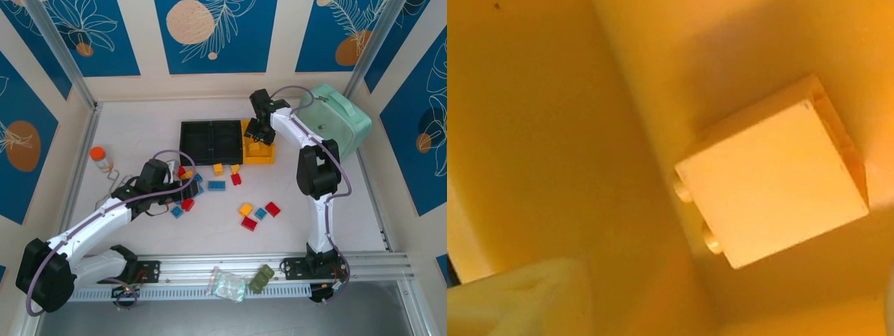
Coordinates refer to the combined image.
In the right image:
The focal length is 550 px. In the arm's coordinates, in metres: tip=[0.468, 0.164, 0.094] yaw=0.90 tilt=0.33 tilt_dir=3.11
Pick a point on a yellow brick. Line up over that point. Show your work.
Yellow brick: pixel (770, 186)
Where the gripper would land: (774, 191)
Error right in the picture ≈ -0.001 m
Error up in the picture ≈ 0.001 m
Picture right, in the arm's axes = (cos(yaw), sin(yaw)) = (cos(0.90), sin(0.90)) = (0.622, 0.783)
Picture up, in the arm's axes = (-sin(yaw), cos(yaw)) = (-0.783, 0.622)
Move = error right × picture right + error up × picture up = -0.001 × (0.622, 0.783) + 0.001 × (-0.783, 0.622) = (-0.001, 0.000) m
Goal = tip + move = (0.468, 0.164) + (-0.001, 0.000) = (0.467, 0.164) m
Length of the move = √((-0.001)² + 0.000²) = 0.001 m
Lined up before the move (within 0.02 m)? 0.001 < 0.02, so yes
